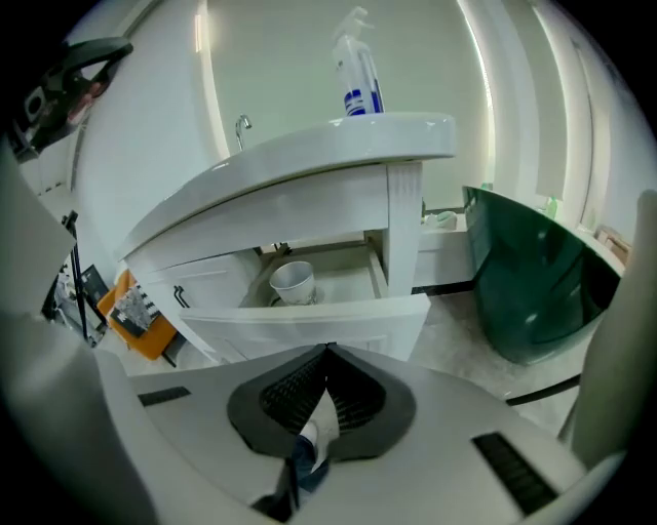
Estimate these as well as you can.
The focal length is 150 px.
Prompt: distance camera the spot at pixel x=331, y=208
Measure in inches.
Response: Around 8.6 in

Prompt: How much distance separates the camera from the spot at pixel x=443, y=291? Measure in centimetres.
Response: Around 80.0 cm

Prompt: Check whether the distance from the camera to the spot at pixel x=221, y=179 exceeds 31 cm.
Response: No

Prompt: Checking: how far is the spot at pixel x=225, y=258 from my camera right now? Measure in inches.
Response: Around 11.6 in

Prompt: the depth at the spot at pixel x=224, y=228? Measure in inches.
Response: Around 9.9 in

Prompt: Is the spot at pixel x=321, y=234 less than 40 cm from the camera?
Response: Yes

